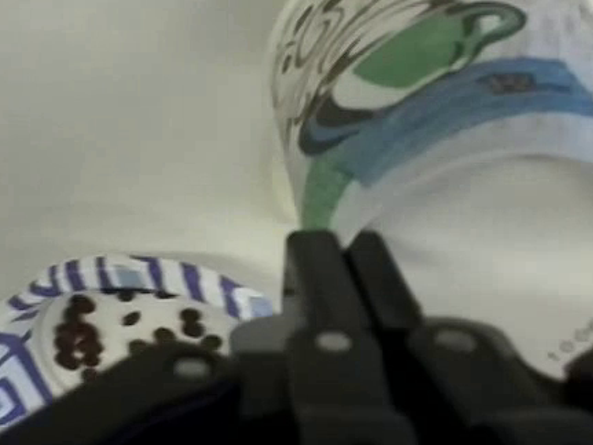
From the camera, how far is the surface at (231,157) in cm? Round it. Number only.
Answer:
37
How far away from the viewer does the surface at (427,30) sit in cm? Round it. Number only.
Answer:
19
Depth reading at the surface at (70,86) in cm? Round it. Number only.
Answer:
36
